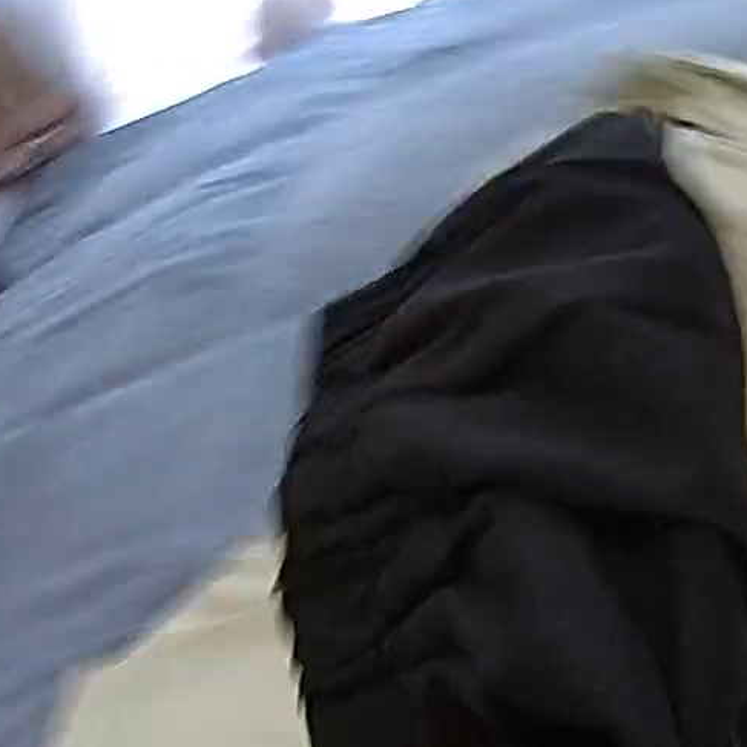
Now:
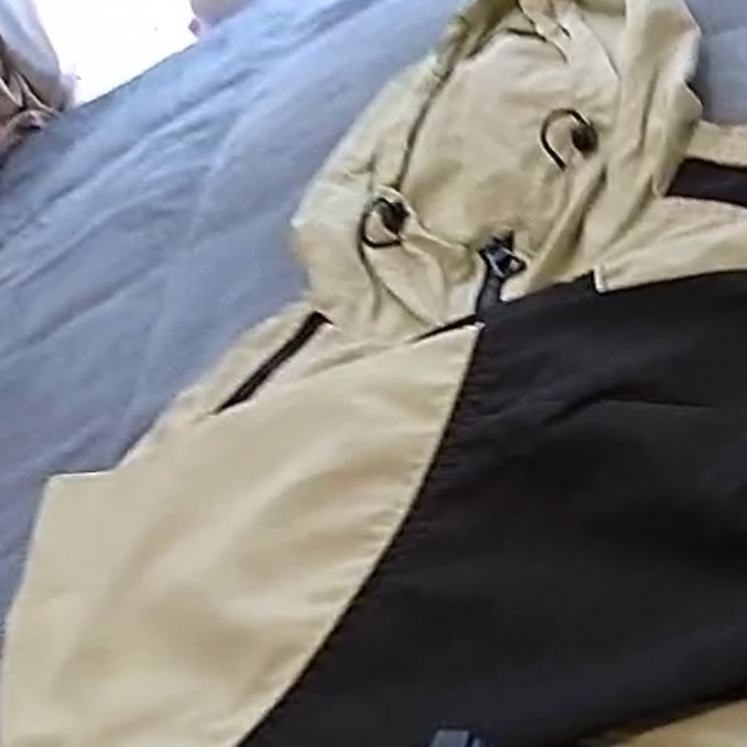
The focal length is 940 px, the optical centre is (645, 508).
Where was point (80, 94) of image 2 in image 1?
[107, 120]
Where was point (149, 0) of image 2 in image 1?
[199, 27]
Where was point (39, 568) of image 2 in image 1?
out of view
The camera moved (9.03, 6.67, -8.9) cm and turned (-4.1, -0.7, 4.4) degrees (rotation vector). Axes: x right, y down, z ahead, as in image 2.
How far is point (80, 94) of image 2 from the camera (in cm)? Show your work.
Match in image 1: (107, 120)
Lens distortion: too large to triangulate
Depth ≈ 121.5 cm
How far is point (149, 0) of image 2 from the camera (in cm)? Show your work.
Match in image 1: (199, 27)
Lens distortion: too large to triangulate
Depth ≈ 118.1 cm
